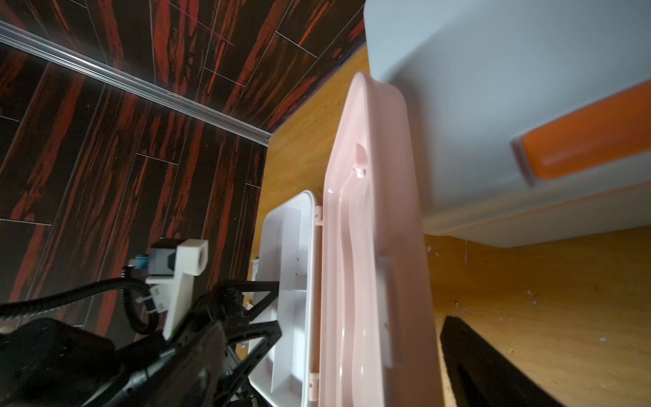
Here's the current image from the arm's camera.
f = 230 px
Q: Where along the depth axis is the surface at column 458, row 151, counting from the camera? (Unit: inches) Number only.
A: 4.2
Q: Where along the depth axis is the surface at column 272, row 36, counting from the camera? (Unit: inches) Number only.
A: 20.2
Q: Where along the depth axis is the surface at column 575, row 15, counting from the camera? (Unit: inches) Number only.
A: 3.1
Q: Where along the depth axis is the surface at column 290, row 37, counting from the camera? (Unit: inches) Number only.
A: 20.1
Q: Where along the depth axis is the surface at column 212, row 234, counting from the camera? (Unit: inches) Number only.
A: 32.1
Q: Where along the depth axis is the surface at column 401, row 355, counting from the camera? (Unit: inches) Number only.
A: 3.1
